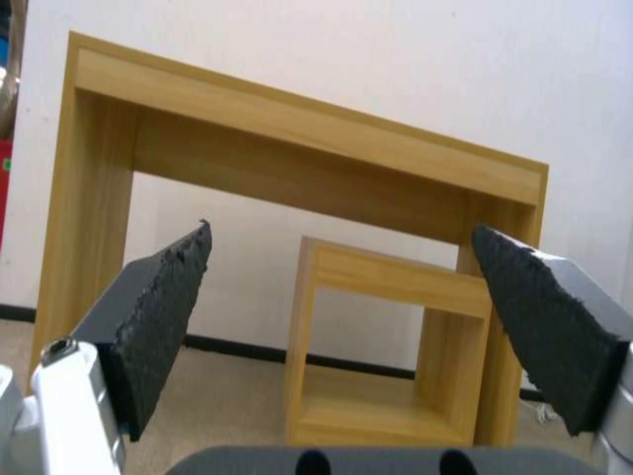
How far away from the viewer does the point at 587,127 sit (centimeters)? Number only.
168.3
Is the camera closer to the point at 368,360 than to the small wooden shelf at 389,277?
no
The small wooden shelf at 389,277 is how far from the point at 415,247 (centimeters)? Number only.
71.0
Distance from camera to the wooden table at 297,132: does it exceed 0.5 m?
yes
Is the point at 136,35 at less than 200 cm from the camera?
yes
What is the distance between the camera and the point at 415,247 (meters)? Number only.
1.591
